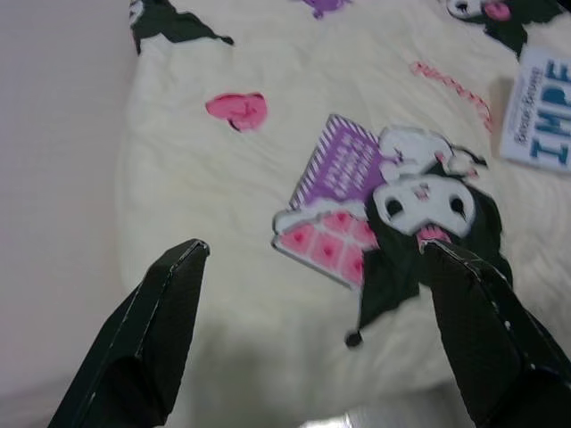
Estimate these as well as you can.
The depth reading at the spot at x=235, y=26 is 529 mm.
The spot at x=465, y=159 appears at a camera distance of 411 mm.
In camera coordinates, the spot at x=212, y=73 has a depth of 465 mm.
